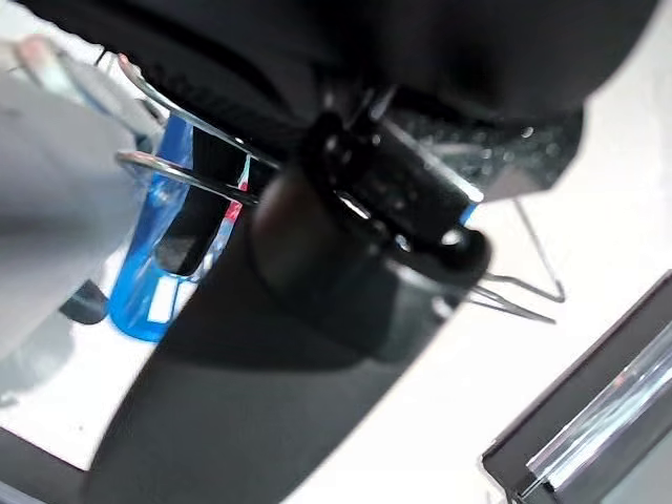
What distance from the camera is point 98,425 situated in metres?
0.512

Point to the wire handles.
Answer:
[182,171]
